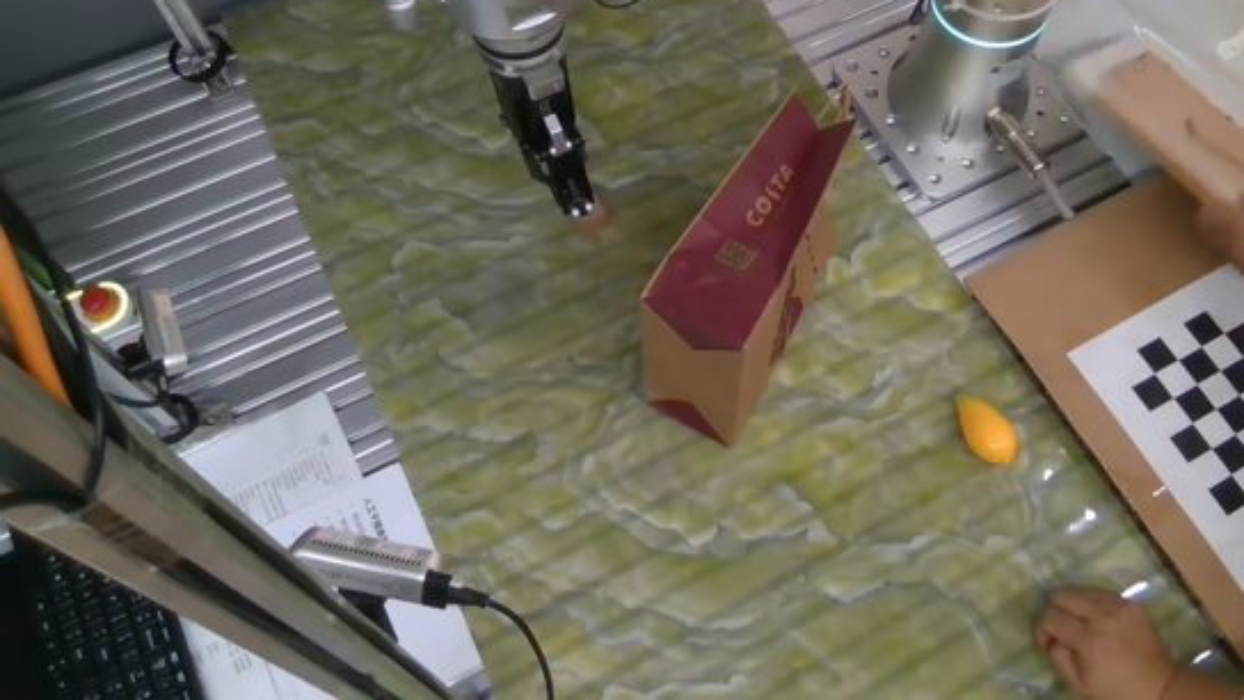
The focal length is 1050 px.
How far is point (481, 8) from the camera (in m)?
0.714
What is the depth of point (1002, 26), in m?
1.055
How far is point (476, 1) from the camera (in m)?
0.709
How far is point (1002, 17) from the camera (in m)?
1.044
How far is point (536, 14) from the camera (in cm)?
72.8
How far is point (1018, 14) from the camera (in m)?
1.042
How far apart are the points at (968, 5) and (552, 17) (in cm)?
48.3
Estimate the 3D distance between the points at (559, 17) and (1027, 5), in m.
0.510
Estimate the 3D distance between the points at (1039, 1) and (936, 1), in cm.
10.8
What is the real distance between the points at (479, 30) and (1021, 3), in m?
0.552
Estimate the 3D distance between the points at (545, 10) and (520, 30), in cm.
2.3
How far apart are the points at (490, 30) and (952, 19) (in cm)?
53.1
